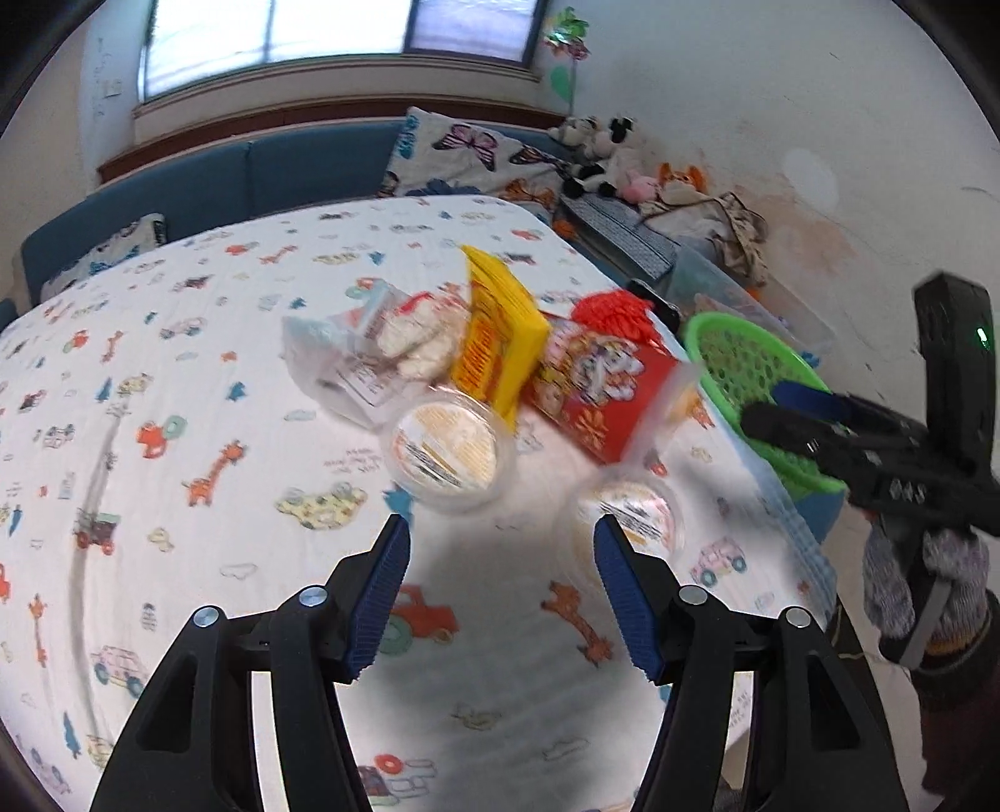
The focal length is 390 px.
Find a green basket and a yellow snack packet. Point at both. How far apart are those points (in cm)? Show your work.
Green basket: at (744, 359), depth ≈ 46.3 cm
Yellow snack packet: at (508, 331), depth ≈ 19.2 cm
Gap across the image ≈ 34.9 cm
Depth gap = 46.3 - 19.2 = 27.1 cm
Distance = √(gap across the image² + depth gap²) = √(34.9² + 27.1²) = 44.2 cm
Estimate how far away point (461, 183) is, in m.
1.00
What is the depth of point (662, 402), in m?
0.18
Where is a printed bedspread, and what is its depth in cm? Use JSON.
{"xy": [168, 461], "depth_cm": 18.1}
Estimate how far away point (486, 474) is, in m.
0.21
